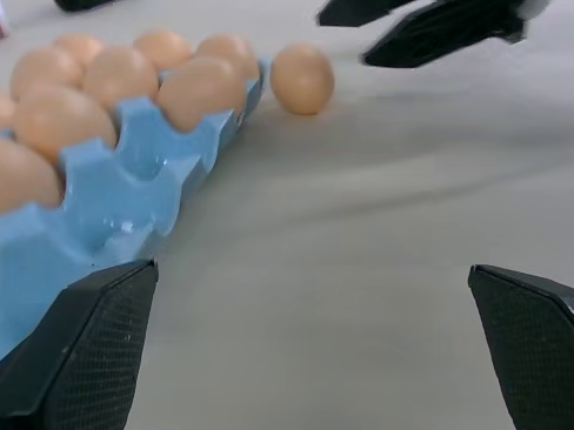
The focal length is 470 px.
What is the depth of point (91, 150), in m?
0.193
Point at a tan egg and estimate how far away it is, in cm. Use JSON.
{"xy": [55, 118], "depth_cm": 20.0}
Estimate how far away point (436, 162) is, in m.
0.246
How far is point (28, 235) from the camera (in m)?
0.156
